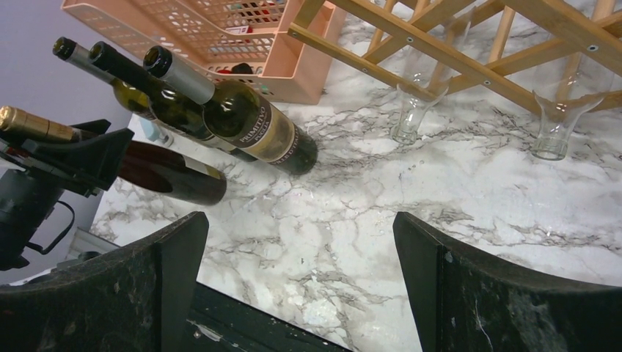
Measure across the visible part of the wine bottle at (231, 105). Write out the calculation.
Physical size ≈ 6.8 cm
Endpoints: (216, 134), (244, 83)
Apparent size = √((244 - 216)² + (134 - 83)²) = 58 px
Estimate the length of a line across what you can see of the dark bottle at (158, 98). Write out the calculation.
Physical size ≈ 28.0 cm
Endpoints: (89, 52), (251, 160)
Apparent size = √((251 - 89)² + (160 - 52)²) = 195 px
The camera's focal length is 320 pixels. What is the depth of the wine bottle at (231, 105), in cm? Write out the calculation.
Distance = focal length · physical size / apparent size = 320 · 6.8 / 58 = 37.5 cm
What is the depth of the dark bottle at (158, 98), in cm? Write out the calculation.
Distance = focal length · physical size / apparent size = 320 · 28.0 / 195 = 45.9 cm
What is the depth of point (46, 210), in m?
0.37
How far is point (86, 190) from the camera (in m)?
0.39
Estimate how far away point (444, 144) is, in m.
0.44
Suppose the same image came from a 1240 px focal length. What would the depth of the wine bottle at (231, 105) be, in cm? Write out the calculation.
Distance = focal length · physical size / apparent size = 1240 · 6.8 / 58 = 145.4 cm
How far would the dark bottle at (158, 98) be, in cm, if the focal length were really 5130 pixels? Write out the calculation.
Distance = focal length · physical size / apparent size = 5130 · 28.0 / 195 = 736.6 cm
